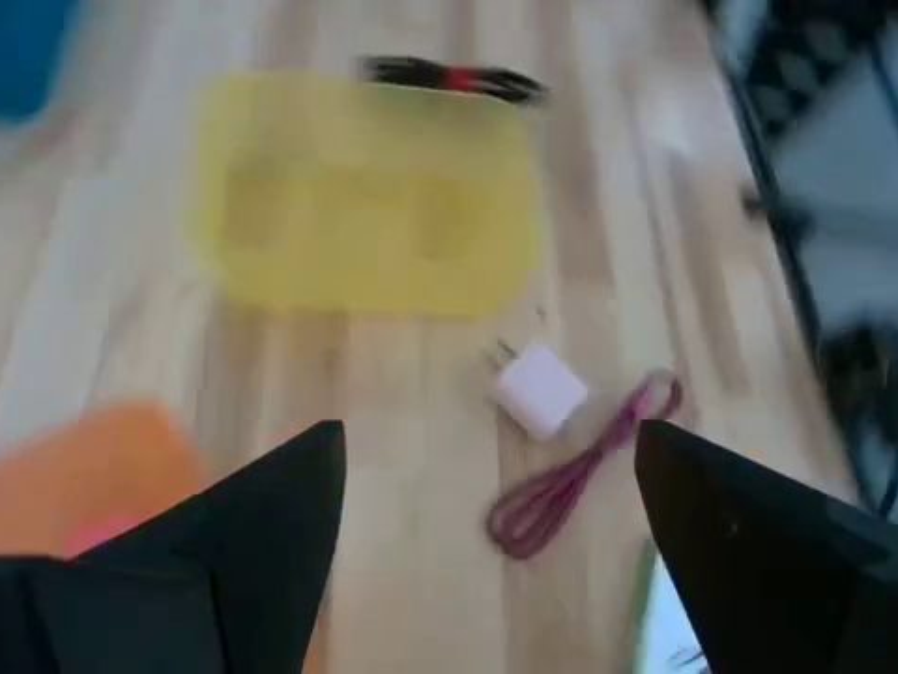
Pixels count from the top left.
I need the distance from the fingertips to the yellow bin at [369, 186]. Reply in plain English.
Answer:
Right now, the yellow bin at [369, 186] is 324 mm from the gripper tips.
